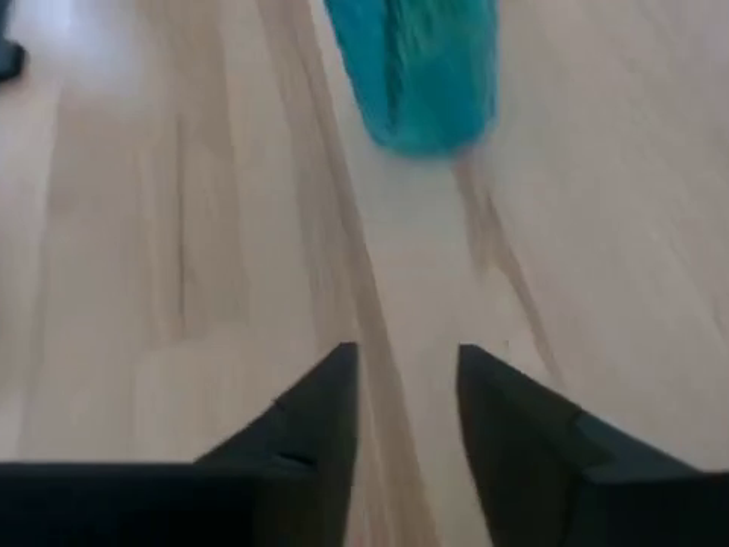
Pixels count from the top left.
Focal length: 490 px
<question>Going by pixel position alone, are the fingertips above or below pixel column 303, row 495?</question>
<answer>above</answer>
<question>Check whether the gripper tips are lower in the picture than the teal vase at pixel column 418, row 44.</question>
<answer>yes</answer>
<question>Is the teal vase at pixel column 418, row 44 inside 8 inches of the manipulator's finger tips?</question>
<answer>yes</answer>
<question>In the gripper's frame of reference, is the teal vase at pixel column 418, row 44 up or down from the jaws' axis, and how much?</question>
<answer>up 2.7 inches</answer>
